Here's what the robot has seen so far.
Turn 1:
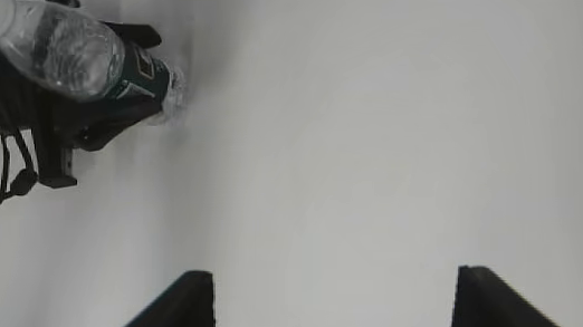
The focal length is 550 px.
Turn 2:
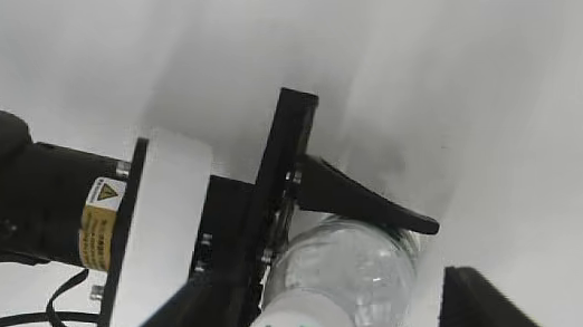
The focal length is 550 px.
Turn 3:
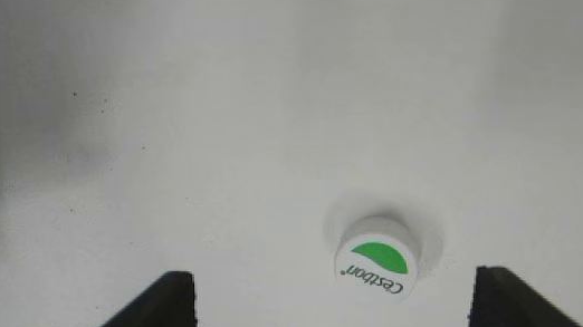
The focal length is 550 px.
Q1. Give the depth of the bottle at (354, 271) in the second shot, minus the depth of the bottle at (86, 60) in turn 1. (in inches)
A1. -6.1 inches

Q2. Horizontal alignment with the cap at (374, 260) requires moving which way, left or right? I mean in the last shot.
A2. right

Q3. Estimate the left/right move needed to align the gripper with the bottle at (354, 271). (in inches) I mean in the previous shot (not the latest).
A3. 0.3 inches to the right

